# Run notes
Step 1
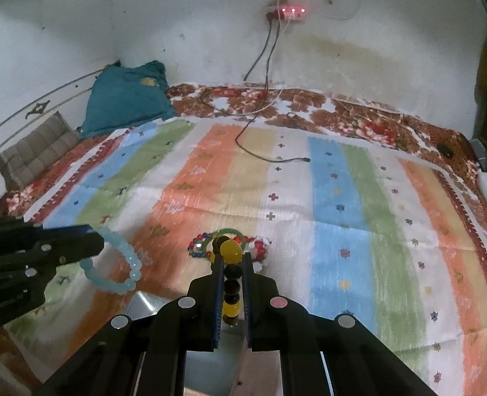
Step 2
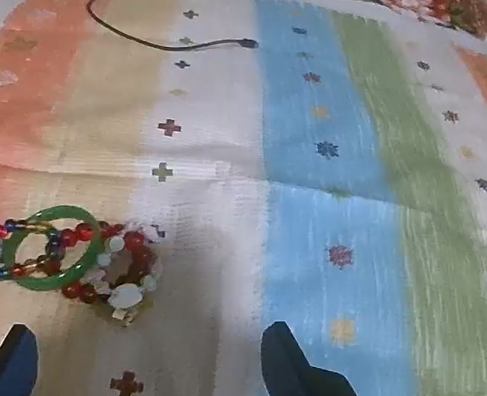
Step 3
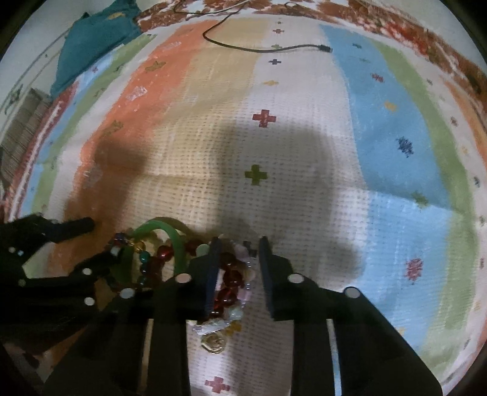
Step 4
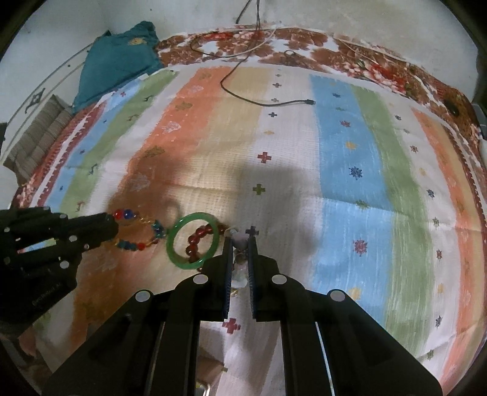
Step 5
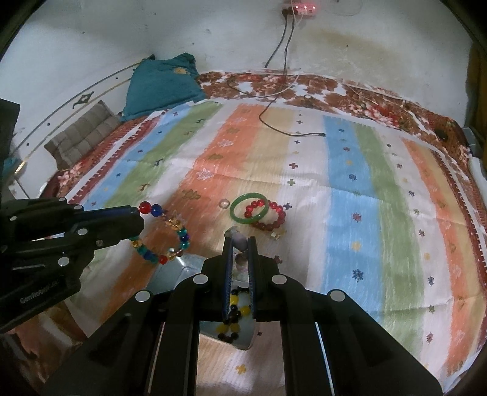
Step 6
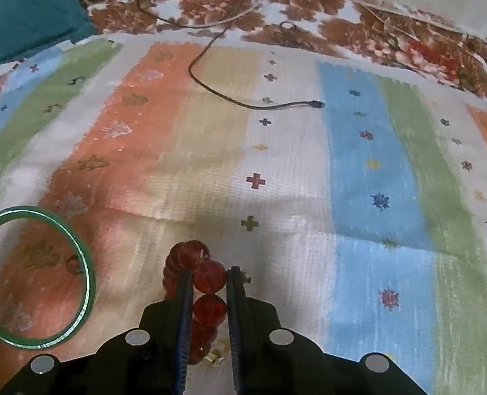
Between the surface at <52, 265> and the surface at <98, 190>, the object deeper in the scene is the surface at <98, 190>.
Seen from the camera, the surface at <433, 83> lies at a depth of 55cm.
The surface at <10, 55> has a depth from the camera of 51cm.
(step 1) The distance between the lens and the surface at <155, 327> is 6cm.
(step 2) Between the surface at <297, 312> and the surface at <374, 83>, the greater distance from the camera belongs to the surface at <374, 83>.
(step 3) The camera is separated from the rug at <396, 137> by 13cm.
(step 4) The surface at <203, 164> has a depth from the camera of 27cm.
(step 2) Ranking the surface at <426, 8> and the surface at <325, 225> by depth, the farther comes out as the surface at <426, 8>.
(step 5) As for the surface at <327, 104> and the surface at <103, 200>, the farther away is the surface at <327, 104>.
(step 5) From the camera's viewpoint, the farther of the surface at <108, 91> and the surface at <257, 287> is the surface at <108, 91>.
